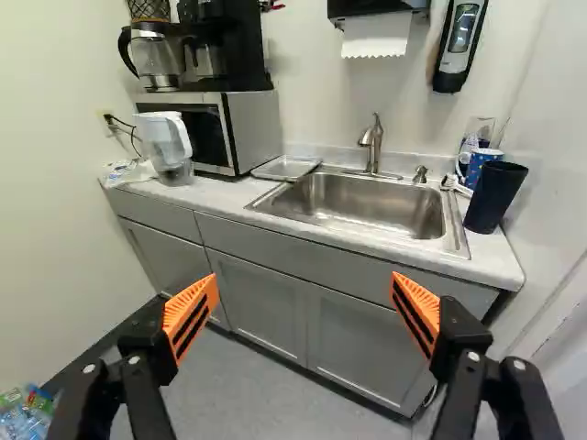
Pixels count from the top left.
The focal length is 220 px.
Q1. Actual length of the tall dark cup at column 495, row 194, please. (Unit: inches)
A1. 7.1in

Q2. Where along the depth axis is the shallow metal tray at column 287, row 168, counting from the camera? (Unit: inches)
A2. 37.5in

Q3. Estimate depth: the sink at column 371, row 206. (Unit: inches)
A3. 36.3in

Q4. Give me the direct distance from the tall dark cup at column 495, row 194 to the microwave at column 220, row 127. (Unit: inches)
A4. 32.5in

